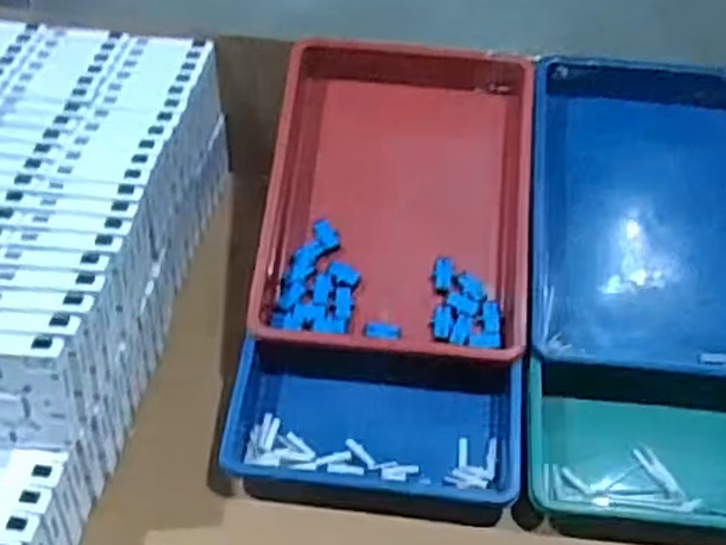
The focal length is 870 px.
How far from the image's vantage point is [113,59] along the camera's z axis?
85.3cm

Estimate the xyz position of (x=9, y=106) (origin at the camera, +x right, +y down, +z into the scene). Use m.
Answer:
(-0.322, -0.151, 0.796)

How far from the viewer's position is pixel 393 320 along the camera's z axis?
0.816 m

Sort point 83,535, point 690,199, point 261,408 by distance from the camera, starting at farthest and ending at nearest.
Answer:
point 690,199, point 261,408, point 83,535

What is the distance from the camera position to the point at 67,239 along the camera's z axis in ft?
2.199

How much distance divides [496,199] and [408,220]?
8.6 centimetres

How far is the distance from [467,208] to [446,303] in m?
0.113

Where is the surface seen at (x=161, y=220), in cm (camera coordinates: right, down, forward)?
(-17.9, -4.6, 77.5)

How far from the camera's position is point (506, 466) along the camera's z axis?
706 millimetres

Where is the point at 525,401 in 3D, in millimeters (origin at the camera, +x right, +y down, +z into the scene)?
(134, 106, 720)

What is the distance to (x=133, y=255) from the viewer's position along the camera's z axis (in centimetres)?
70.3

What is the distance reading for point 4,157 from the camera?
742 mm

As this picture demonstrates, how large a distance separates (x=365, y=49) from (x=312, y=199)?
0.157 metres

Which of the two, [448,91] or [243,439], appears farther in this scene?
[448,91]

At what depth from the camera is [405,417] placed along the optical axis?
75.7 cm

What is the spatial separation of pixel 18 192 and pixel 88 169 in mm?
59

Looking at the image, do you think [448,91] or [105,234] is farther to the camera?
[448,91]

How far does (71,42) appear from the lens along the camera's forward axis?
0.877m

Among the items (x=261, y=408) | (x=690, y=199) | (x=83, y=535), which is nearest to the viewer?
(x=83, y=535)

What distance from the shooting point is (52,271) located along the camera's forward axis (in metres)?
0.646

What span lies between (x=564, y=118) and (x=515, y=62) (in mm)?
72

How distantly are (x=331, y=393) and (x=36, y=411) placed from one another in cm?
25.7

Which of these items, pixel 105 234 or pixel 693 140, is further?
pixel 693 140
